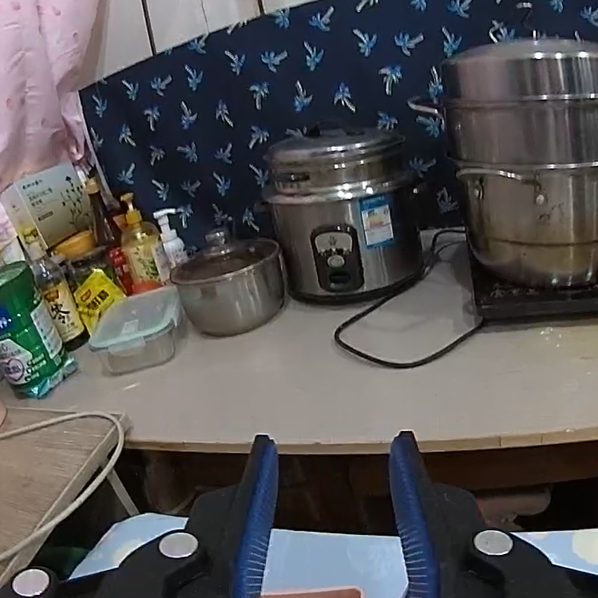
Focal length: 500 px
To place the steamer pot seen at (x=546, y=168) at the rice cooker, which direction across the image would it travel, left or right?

left

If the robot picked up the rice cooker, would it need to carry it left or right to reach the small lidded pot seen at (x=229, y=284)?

left

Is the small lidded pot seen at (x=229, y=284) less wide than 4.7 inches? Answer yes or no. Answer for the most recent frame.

No

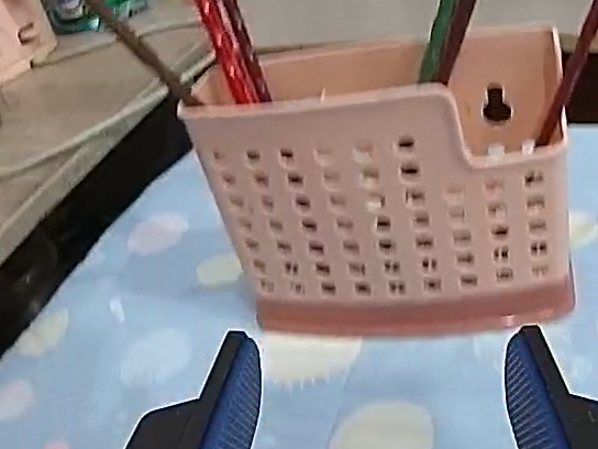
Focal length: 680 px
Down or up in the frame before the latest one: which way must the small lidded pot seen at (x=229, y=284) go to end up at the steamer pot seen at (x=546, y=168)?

up

